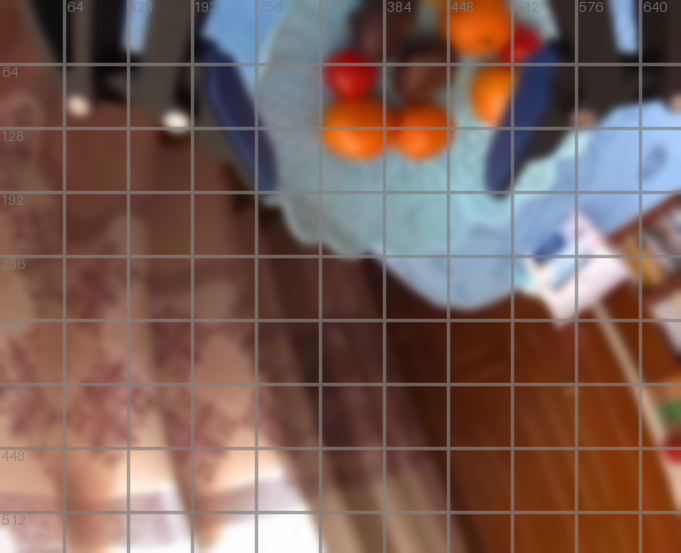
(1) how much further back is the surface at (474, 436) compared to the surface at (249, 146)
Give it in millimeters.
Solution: 1022 mm
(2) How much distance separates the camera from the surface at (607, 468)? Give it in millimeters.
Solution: 891 mm
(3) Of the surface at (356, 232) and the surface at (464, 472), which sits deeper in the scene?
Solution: the surface at (464, 472)
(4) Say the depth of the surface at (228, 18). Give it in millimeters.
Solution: 135 mm
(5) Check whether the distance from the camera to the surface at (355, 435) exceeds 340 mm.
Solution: yes
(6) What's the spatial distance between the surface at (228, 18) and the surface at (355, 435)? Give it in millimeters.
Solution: 833 mm
